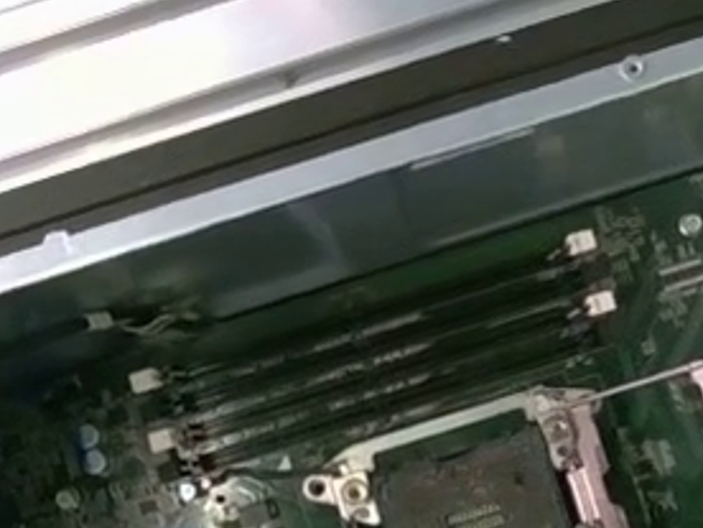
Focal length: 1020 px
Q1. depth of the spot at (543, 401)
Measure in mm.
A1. 328

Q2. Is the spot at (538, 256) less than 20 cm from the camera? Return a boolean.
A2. False

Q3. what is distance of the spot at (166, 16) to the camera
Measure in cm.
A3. 39.3

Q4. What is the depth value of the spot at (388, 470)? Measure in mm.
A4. 330

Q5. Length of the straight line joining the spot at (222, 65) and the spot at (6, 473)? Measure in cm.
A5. 16.3

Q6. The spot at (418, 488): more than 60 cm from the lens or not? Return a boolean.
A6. False

